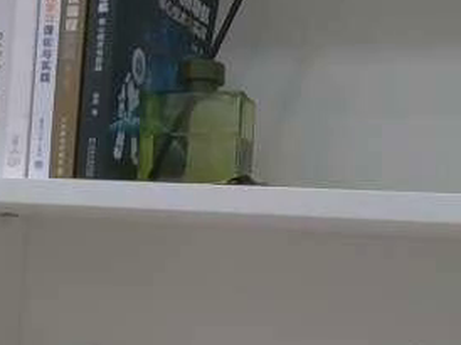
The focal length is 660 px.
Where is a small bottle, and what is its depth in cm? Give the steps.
Location: (196, 133)
Endpoints: (142, 117), (253, 123)
Size in pixels = √((253 − 142)² + (123 − 117)²) = 111 px
True size ≈ 9.3 cm
Depth = focal length × true size / size in pixels = 660 × 9.3 / 111 = 55.3 cm
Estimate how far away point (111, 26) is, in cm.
49.8
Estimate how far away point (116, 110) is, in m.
0.507
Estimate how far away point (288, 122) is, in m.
0.651
